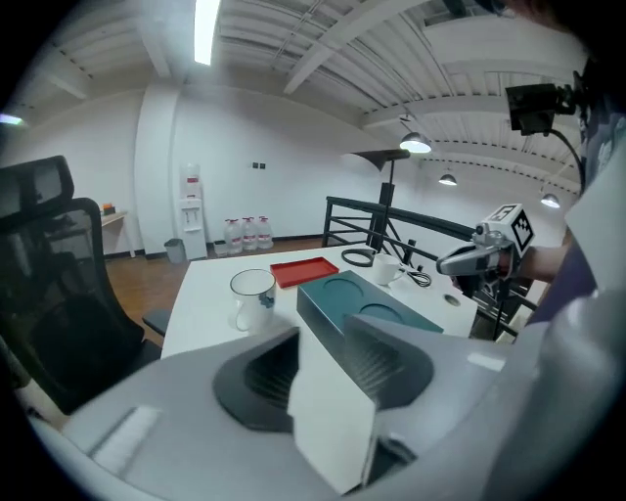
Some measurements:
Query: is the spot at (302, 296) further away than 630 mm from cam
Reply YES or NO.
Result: NO
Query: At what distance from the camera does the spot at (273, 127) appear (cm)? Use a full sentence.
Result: The z-distance from the camera to the spot at (273, 127) is 206.6 cm.
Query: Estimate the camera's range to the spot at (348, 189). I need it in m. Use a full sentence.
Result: Relative to the camera, the spot at (348, 189) sits at a depth of 3.212 m.
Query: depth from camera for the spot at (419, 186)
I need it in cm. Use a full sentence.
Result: In camera coordinates, the spot at (419, 186) has a depth of 424.9 cm.
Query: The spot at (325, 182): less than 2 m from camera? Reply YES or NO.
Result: NO
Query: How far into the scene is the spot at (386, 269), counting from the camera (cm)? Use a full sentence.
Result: The camera is separated from the spot at (386, 269) by 41.3 cm.
